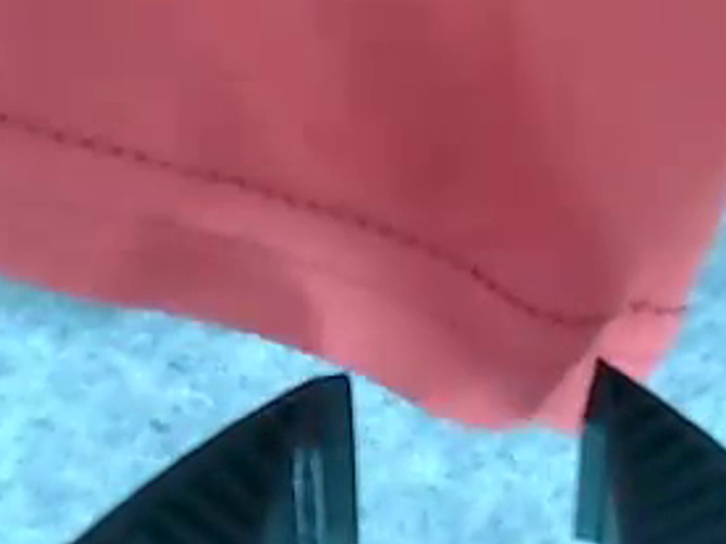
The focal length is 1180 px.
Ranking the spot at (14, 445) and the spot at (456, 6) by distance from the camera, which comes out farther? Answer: spot at (14, 445)
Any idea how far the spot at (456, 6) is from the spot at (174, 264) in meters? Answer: 0.040
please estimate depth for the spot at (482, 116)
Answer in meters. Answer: 0.119
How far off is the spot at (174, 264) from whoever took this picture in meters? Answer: 0.125
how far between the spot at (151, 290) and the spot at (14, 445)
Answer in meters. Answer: 0.027
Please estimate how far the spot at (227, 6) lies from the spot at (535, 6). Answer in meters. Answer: 0.030
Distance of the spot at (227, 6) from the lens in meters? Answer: 0.110
